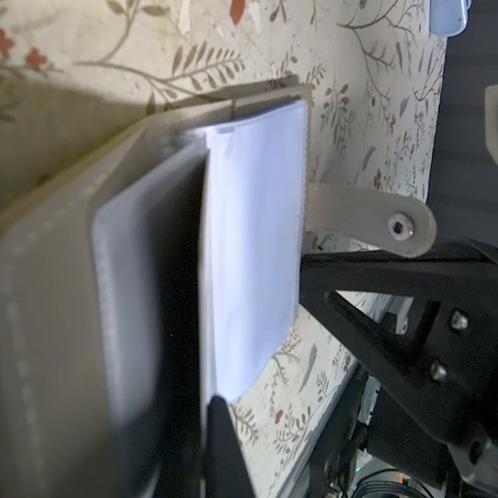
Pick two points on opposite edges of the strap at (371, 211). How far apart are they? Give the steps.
Physical size ≈ 2.0 cm
Edges: (366, 243), (375, 190)
Size in pixels = sqrt((375 - 366)^2 + (243 - 190)^2) = 54 px
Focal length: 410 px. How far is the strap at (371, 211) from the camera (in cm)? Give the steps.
Depth = focal length * physical size / size in pixels = 410 * 2.0 / 54 = 15.2 cm
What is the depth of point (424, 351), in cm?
16.6
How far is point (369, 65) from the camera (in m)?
0.245
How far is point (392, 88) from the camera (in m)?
0.293
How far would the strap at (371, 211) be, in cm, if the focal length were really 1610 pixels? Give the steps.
Depth = focal length * physical size / size in pixels = 1610 * 2.0 / 54 = 59.6 cm
